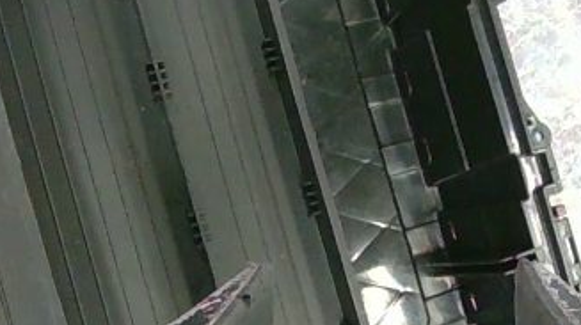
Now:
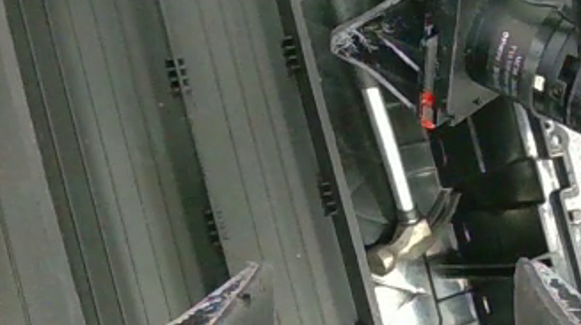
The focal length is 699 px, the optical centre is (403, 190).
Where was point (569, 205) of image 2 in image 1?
[553, 201]
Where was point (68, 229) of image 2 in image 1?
[51, 235]
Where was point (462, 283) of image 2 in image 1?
[450, 281]
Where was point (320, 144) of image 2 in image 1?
[302, 145]
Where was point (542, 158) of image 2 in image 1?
[525, 155]
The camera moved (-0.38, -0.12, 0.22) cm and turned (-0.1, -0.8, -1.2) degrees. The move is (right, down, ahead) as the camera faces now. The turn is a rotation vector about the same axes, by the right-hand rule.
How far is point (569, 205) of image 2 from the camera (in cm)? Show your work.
Match in image 1: (553, 201)
Lens distortion: small
Without the rotation = (553, 201) rotated by (0.1, 0.8, 1.2) degrees = (563, 203)
Disparity in x = 563 - 569 = -6 px, too small to triangulate
Depth by eye ≈ 41.4 cm
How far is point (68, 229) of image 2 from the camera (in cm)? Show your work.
Match in image 1: (51, 235)
Lens distortion: small
Without the rotation = (51, 235) rotated by (0.1, 0.8, 1.2) degrees = (62, 226)
Disparity in x = 62 - 68 = -6 px, too small to triangulate
Depth by eye ≈ 28.5 cm
